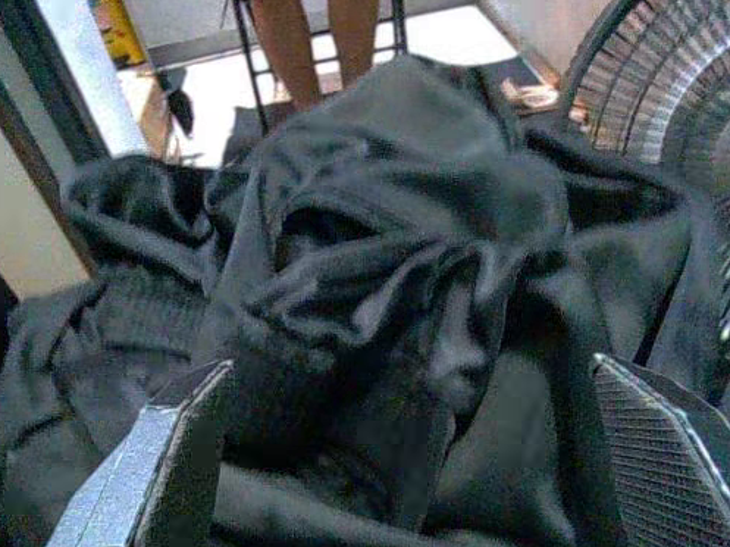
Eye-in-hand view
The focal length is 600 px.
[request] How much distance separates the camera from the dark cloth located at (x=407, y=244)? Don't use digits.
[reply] twenty-one centimetres
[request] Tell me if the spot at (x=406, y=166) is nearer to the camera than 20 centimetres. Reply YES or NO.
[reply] NO
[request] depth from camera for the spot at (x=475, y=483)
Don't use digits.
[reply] seventeen centimetres
